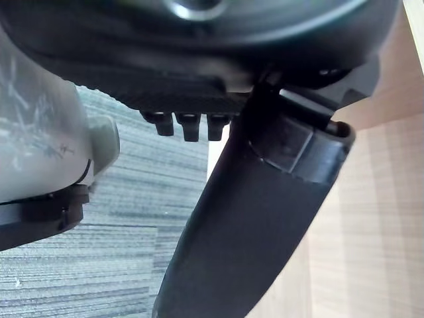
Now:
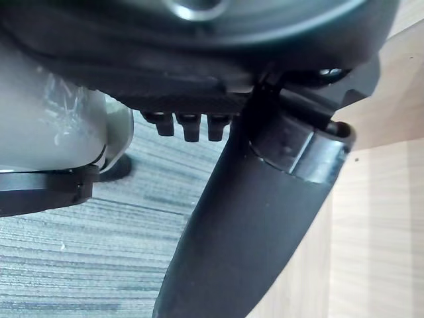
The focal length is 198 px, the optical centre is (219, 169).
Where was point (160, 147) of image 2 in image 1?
[122, 156]
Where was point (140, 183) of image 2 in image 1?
[103, 199]
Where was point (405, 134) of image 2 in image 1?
[364, 122]
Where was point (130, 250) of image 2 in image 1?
[99, 275]
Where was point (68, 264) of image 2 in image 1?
[27, 302]
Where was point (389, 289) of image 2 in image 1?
[365, 270]
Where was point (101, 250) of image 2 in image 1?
[65, 280]
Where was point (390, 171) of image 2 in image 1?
[354, 158]
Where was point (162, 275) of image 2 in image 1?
[140, 295]
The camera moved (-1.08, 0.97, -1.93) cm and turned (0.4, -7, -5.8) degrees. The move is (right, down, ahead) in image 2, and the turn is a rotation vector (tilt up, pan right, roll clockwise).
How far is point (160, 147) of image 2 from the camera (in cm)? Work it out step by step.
Same point in image 1: (122, 156)
Lens distortion: small
With the camera's turn undone = (122, 156) rotated by (-0.4, 7, 5.8) degrees = (152, 150)
Shift in x = 152 - 160 = -8 px, too small to triangulate
Depth by eye ≈ 47.6 cm
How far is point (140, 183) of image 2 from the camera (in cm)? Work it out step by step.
Same point in image 1: (103, 199)
Lens distortion: small
With the camera's turn undone = (103, 199) rotated by (-0.4, 7, 5.8) degrees = (131, 189)
Shift in x = 131 - 140 = -9 px, too small to triangulate
Depth by eye ≈ 44.5 cm
